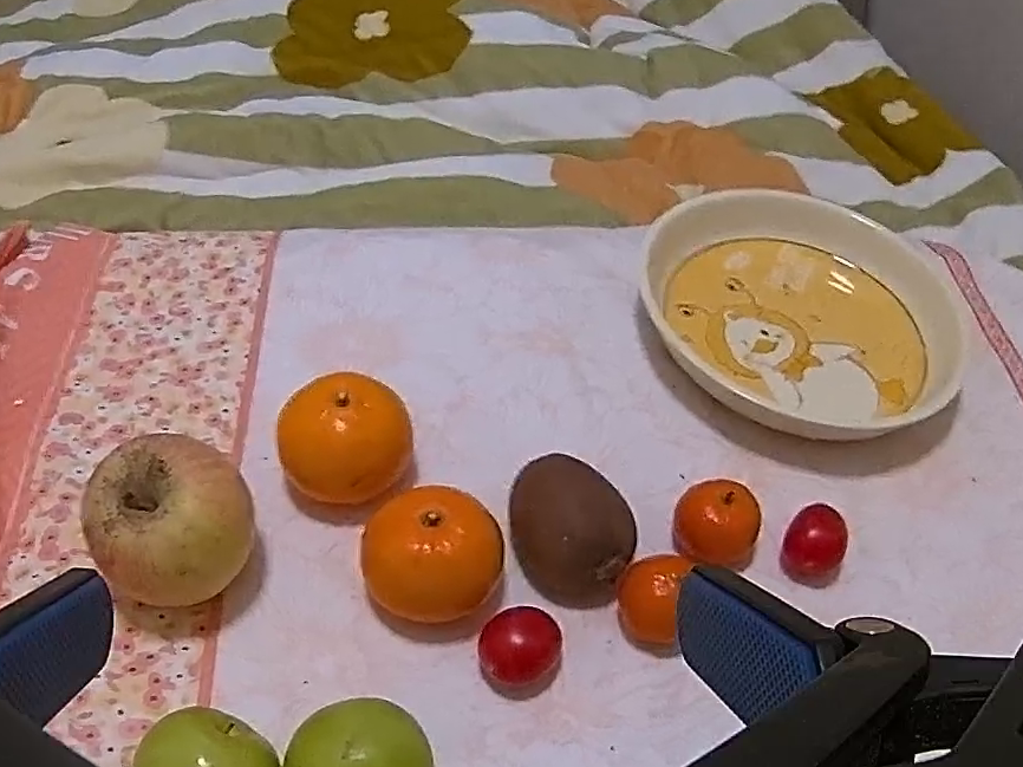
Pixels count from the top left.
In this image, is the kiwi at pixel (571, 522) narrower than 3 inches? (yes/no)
yes
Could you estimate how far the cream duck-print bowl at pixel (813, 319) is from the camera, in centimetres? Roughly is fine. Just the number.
47
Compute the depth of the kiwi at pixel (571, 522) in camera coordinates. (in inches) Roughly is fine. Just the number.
14
